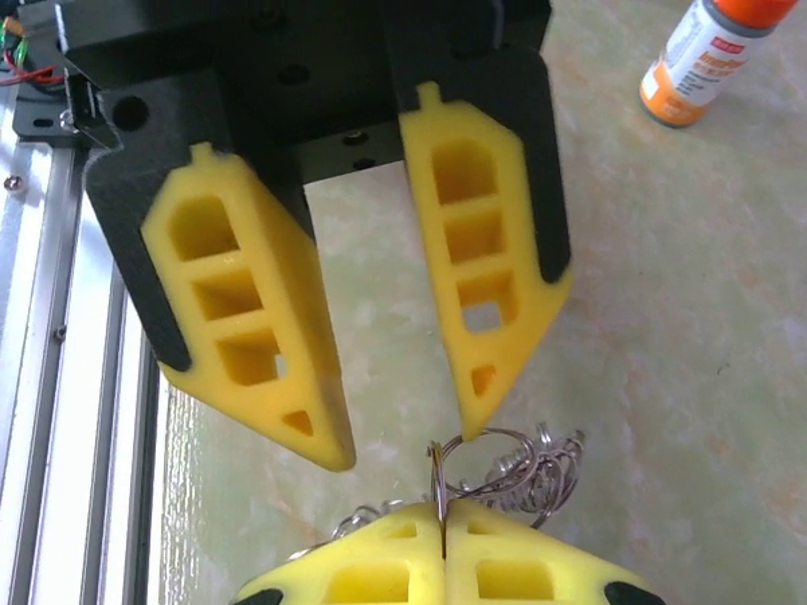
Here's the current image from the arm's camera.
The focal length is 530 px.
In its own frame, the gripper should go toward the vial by 0.178m right and 0.099m up.
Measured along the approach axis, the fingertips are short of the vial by 0.303m.
